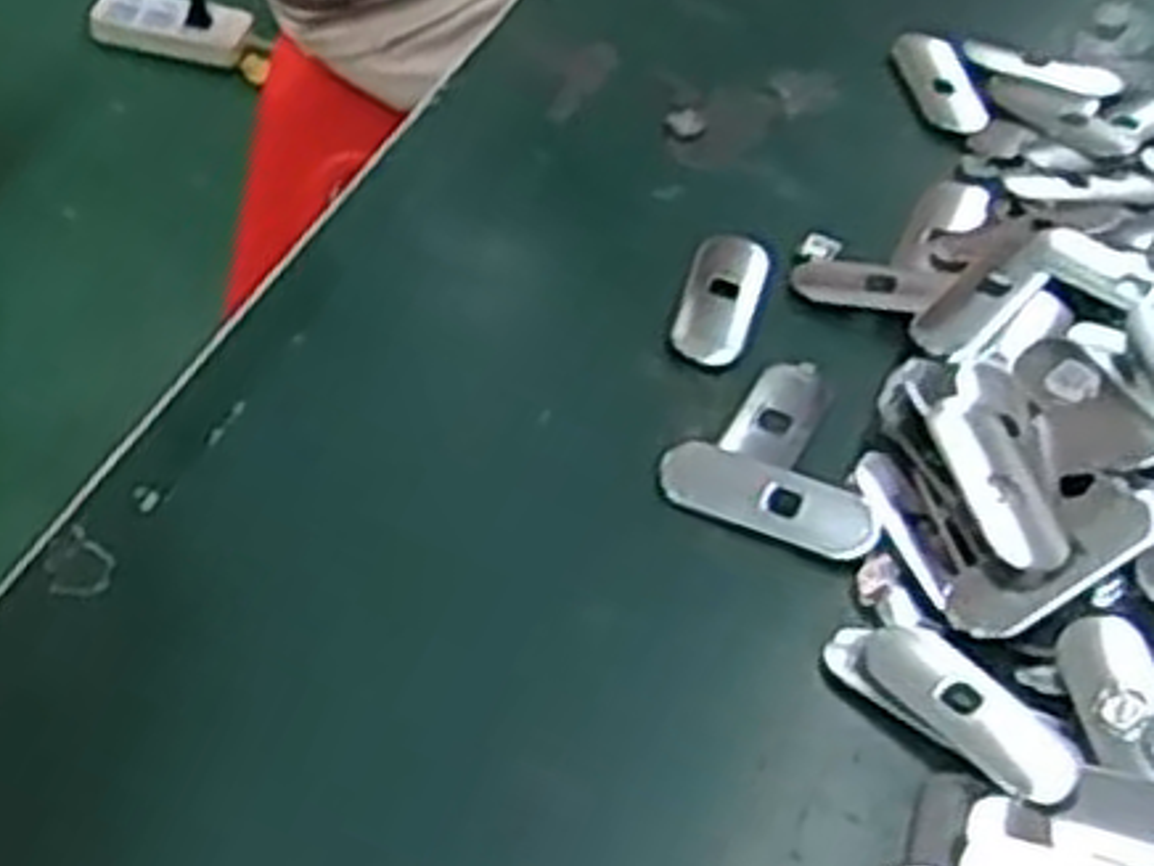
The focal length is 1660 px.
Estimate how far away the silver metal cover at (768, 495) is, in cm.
39.4
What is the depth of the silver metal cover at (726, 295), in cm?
44.3
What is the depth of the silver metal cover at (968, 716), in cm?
34.8
